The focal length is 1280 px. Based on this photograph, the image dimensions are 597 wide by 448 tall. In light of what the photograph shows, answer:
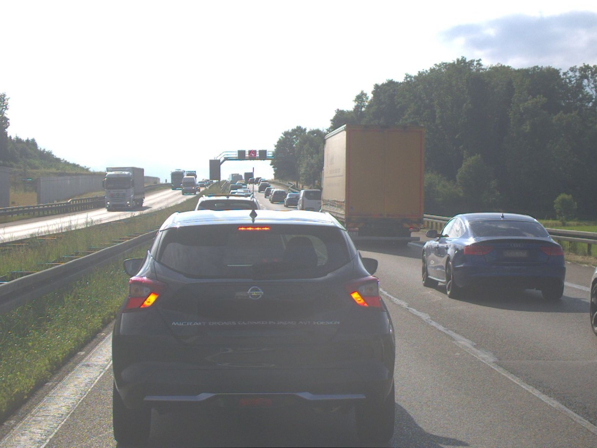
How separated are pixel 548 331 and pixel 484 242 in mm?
4367

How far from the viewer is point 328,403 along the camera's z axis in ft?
24.3

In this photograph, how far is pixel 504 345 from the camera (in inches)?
543

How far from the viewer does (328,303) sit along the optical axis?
7609mm

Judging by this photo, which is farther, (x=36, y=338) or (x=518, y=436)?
(x=36, y=338)

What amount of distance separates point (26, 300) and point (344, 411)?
243 inches

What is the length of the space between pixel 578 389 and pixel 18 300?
5546mm

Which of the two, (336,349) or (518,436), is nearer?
(336,349)

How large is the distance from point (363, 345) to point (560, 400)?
121 inches

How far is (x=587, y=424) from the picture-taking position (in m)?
8.88

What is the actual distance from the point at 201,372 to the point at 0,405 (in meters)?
1.91

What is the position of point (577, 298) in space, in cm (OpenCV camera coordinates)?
(452, 120, 2076)

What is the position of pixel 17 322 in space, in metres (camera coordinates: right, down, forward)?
(-2.76, 0.96, 12.56)

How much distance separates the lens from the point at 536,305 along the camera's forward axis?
19.2 metres

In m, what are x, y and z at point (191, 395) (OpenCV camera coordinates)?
(-0.63, 1.01, 7.57)

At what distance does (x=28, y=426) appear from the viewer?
28.5 feet

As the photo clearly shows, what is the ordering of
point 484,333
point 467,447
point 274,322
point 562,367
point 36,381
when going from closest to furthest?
1. point 274,322
2. point 467,447
3. point 36,381
4. point 562,367
5. point 484,333

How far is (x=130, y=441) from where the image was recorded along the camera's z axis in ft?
24.9

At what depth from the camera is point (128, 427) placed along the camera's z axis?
25.1ft

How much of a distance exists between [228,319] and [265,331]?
0.24m

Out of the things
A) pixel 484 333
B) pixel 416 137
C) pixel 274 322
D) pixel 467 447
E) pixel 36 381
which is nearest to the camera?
pixel 274 322

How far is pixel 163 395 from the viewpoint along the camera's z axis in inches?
294
